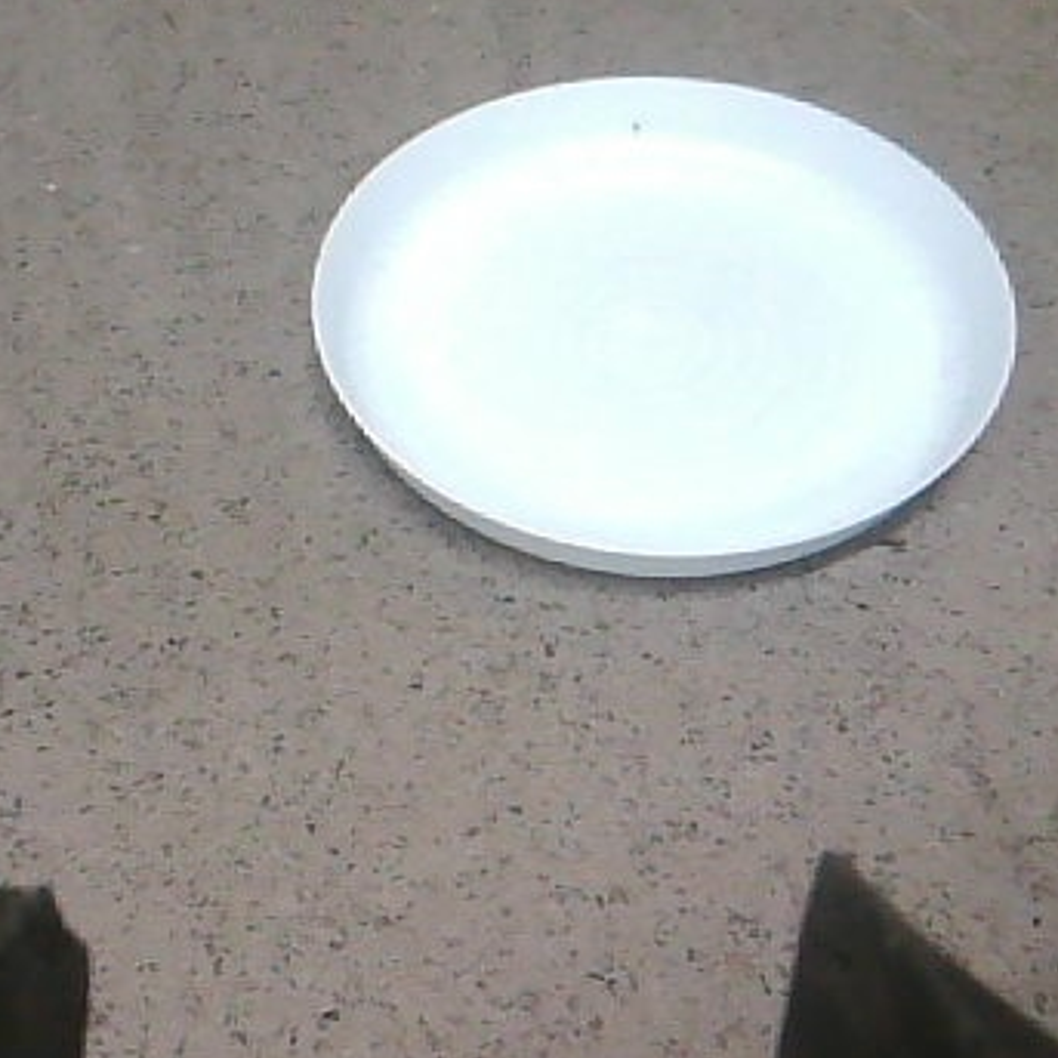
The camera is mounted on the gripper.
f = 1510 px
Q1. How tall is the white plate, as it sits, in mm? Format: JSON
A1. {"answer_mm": 18}

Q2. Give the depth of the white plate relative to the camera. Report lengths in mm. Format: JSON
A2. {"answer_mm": 417}

